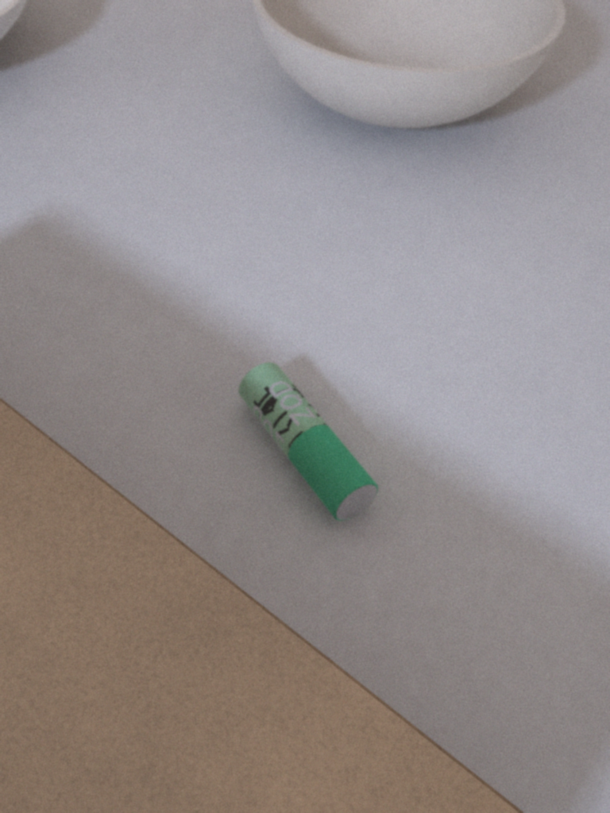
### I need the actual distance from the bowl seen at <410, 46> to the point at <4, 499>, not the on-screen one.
0.317 m

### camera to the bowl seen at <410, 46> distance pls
0.384 m

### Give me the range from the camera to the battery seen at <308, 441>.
0.220 m

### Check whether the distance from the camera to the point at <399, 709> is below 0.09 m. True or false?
false

